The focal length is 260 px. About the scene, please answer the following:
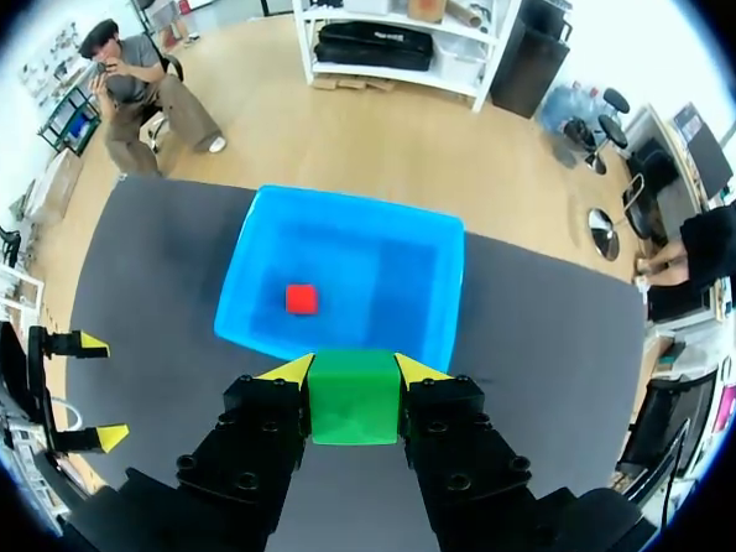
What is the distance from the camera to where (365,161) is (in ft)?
3.942

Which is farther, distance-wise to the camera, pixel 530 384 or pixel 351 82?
pixel 351 82

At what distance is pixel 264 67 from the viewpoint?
4.791ft

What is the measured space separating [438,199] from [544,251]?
2.040 ft

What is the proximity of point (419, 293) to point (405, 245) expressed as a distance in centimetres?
6.1

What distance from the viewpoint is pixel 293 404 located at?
74 millimetres

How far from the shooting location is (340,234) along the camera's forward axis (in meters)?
0.317

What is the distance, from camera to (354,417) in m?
0.090

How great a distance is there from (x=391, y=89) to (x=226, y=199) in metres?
1.502

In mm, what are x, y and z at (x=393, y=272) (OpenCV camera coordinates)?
(31, -4, 310)

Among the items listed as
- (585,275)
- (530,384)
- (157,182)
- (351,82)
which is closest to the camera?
(530,384)

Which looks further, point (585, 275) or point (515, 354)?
point (585, 275)

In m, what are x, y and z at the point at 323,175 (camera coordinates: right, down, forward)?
(-0.213, -0.484, 1.183)

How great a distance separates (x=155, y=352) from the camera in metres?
0.276

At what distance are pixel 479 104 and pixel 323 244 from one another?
1.570 metres

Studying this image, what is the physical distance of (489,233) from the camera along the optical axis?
44.14 inches

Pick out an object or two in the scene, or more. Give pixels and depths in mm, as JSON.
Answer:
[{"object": "held cube", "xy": [354, 402], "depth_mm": 90}, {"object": "loose cube", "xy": [301, 300], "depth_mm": 270}, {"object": "plastic box", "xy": [454, 286], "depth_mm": 238}]

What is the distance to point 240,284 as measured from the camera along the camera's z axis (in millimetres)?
251
